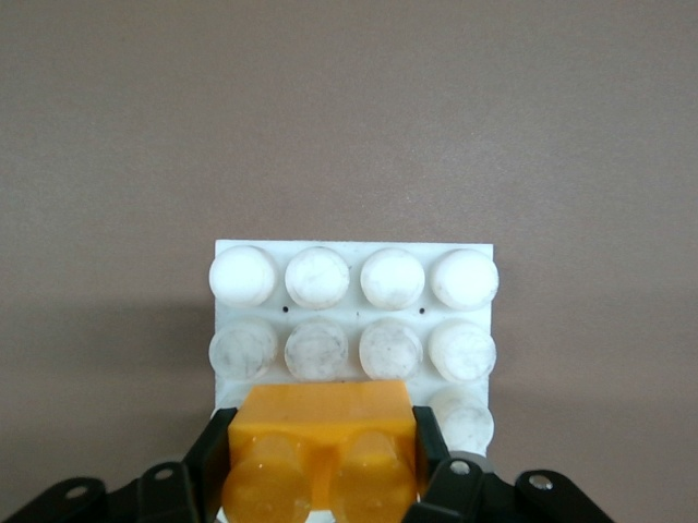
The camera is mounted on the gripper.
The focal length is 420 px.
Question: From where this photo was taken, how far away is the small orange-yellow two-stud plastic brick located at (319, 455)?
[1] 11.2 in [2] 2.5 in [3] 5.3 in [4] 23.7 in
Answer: 3

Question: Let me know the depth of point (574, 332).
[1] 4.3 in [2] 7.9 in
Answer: 2

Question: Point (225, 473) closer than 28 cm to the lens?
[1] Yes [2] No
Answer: 1

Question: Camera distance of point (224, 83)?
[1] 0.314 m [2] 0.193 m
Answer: 2

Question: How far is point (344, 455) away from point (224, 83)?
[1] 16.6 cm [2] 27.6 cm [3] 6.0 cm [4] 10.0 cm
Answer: 1

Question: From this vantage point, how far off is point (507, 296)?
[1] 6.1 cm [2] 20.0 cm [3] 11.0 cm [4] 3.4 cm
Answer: 2

